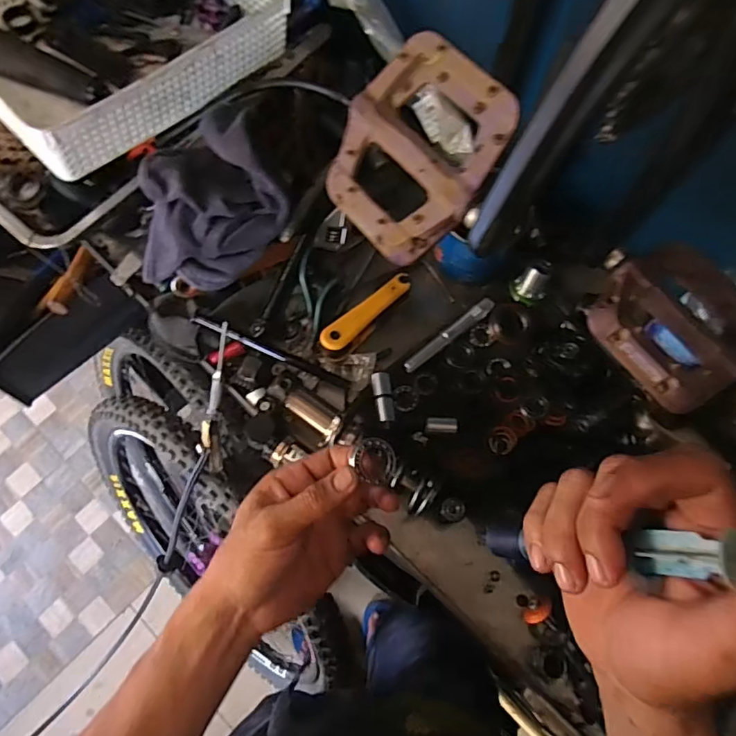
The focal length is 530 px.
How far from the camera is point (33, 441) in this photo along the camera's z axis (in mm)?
1410

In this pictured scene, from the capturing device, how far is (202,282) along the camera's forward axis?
1.853ft

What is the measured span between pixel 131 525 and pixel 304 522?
1078mm

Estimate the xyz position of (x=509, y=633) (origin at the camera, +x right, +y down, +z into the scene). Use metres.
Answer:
(0.135, 0.254, 0.511)

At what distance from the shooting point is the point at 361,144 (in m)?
0.322

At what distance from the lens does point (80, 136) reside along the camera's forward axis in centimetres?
50.5

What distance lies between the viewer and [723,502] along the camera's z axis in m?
0.209

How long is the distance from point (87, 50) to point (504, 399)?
0.601 meters

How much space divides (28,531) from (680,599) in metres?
1.530

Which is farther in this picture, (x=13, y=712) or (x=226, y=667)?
(x=13, y=712)

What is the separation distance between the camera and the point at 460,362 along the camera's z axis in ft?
2.000

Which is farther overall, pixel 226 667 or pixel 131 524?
pixel 131 524

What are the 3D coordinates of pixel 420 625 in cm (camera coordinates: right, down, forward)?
(7.1, 35.1, 72.7)

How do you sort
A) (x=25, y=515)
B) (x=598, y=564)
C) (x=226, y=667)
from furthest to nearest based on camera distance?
(x=25, y=515) → (x=226, y=667) → (x=598, y=564)

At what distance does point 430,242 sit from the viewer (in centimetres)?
31.1

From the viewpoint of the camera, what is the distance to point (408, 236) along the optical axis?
30.8 cm

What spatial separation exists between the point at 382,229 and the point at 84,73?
0.456 meters

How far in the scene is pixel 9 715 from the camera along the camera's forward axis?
1.201 metres

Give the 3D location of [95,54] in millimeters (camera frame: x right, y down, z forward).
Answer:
(-301, -346, 589)

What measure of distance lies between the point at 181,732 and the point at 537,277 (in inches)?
20.89

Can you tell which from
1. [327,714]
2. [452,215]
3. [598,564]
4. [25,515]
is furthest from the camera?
[25,515]

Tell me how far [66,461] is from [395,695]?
1.195m

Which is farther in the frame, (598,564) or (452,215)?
(452,215)
